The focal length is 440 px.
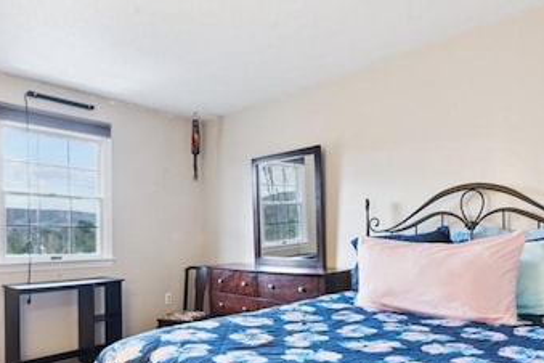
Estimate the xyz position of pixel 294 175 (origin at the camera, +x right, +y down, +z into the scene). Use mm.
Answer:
(201, -27, 3838)

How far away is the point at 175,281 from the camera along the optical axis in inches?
179

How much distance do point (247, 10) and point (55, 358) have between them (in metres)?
3.11

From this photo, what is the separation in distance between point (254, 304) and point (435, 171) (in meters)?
1.70

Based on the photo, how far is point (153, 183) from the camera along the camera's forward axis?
449cm

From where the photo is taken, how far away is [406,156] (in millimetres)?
3107

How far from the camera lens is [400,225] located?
3029 millimetres

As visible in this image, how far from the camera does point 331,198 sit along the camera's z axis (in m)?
3.55

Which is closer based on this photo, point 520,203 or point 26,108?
point 520,203

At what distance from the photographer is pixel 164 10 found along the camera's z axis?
266 cm

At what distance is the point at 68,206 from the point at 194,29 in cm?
205

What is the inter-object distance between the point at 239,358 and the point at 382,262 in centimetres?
105

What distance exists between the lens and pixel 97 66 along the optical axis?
347 cm

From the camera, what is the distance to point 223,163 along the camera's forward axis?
470cm

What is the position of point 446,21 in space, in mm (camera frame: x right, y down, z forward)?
(1058, -939, 2753)

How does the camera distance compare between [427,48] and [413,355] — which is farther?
[427,48]

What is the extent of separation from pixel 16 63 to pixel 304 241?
2518 millimetres

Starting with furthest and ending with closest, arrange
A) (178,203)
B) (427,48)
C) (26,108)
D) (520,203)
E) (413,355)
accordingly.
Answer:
(178,203)
(26,108)
(427,48)
(520,203)
(413,355)

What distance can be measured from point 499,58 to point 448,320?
1.73 m

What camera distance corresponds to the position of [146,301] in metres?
4.30

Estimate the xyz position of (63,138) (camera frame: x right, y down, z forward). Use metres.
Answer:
(-1.79, -0.34, 3.99)

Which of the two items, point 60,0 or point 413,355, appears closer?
point 413,355

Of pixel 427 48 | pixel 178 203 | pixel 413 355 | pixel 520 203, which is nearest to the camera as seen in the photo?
pixel 413 355
